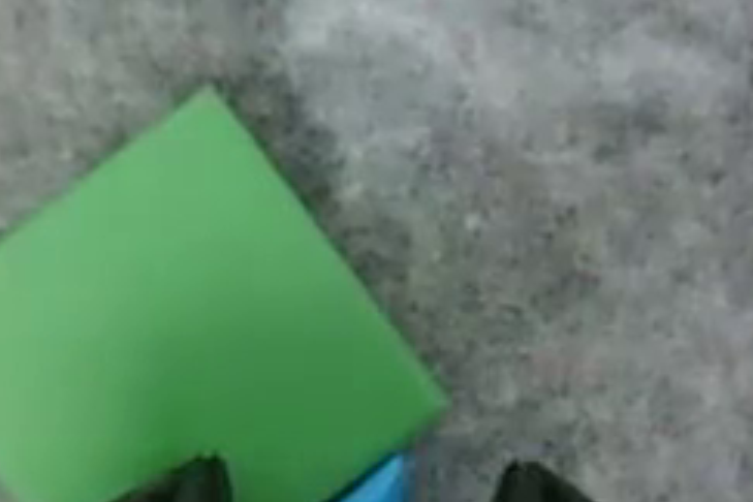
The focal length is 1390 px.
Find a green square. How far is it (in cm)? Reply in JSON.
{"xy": [168, 317], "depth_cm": 12.0}
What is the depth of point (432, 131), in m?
0.128
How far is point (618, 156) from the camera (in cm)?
13.0
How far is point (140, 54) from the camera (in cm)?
12.6
